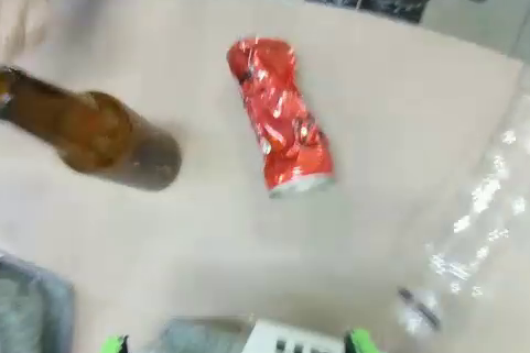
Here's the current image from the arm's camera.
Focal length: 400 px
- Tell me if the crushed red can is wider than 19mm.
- Yes.
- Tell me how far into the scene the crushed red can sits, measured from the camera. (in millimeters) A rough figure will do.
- Its depth is about 276mm.
